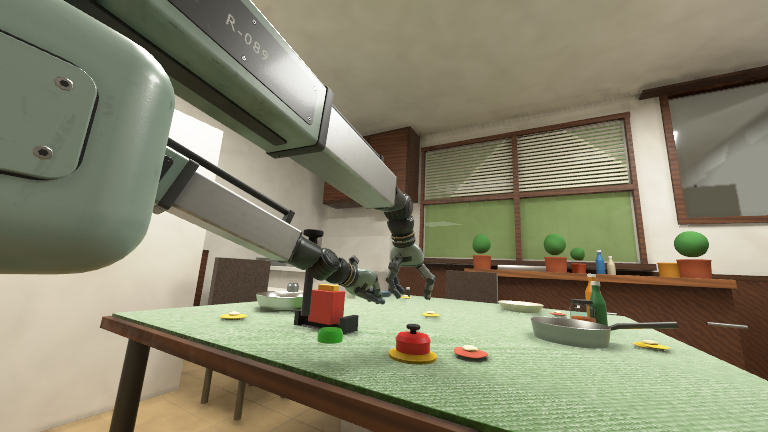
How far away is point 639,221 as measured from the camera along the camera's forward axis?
9.178 feet

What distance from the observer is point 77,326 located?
165.6 cm

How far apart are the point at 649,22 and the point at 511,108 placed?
1357mm

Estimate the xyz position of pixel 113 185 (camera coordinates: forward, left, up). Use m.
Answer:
(0.091, 0.089, 0.010)

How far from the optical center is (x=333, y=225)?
477.4 cm

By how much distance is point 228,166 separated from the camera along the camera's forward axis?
345.6cm

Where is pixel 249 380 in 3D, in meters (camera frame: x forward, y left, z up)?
(0.612, 0.295, -0.361)

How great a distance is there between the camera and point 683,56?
2.53m

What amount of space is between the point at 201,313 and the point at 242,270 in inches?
44.62

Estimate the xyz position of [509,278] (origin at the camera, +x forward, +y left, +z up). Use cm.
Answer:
(266.5, -119.9, -59.7)

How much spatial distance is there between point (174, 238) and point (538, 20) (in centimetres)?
333.6

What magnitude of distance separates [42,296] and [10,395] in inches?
19.39

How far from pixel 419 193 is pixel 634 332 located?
306.5 centimetres

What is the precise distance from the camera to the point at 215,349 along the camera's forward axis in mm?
713

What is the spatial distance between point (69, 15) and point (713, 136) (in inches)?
167.18

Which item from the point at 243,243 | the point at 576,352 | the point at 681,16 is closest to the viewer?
the point at 243,243

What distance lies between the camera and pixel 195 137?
7.496 feet

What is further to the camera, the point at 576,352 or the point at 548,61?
the point at 548,61

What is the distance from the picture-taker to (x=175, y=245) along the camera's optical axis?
212.3 centimetres

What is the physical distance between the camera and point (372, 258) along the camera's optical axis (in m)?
4.13

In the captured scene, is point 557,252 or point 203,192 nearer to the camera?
point 203,192

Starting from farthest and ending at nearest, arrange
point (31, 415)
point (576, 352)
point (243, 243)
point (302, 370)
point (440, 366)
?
point (31, 415)
point (576, 352)
point (440, 366)
point (302, 370)
point (243, 243)

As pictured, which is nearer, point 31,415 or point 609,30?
point 31,415
